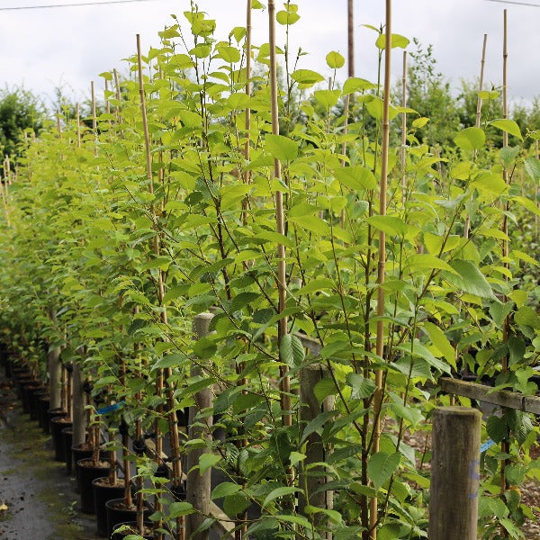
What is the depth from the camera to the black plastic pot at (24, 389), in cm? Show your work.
Edge pixels: (26, 373), (28, 402)
Actual size across the line of sight ≈ 33.5 cm
Apparent size = sqrt((28 - 26)^2 + (402 - 373)^2) = 29 px
Focal length ≈ 740 px
Distance = focal length * actual size / apparent size = 740 * 33.5 / 29 = 854.8 cm
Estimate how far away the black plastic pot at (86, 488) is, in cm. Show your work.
Edge pixels: (91, 459), (83, 513)
Actual size across the line of sight ≈ 38.4 cm
Apparent size = sqrt((91 - 83)^2 + (513 - 459)^2) = 55 px
Distance = focal length * actual size / apparent size = 740 * 38.4 / 55 = 516.7 cm
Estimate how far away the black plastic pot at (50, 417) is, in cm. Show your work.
Edge pixels: (62, 409), (43, 430)
Actual size across the line of sight ≈ 27.1 cm
Apparent size = sqrt((62 - 43)^2 + (430 - 409)^2) = 28 px
Distance = focal length * actual size / apparent size = 740 * 27.1 / 28 = 716.2 cm
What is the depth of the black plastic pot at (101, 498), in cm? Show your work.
Edge pixels: (102, 477), (106, 536)
Actual size across the line of sight ≈ 38.7 cm
Apparent size = sqrt((106 - 102)^2 + (536 - 477)^2) = 59 px
Distance = focal length * actual size / apparent size = 740 * 38.7 / 59 = 485.4 cm
